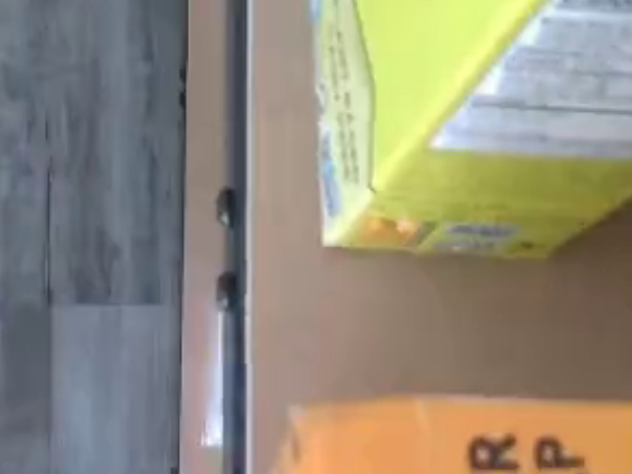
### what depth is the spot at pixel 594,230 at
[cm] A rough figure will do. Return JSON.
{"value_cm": 29}

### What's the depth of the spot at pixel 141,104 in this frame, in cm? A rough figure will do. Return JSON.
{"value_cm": 105}

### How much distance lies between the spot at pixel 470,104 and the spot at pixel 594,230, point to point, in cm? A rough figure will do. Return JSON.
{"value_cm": 10}

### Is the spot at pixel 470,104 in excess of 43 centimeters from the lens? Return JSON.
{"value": false}

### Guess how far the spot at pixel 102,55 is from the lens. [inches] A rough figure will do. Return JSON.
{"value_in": 41}

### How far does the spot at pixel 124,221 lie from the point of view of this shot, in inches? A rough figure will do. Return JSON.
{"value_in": 40}

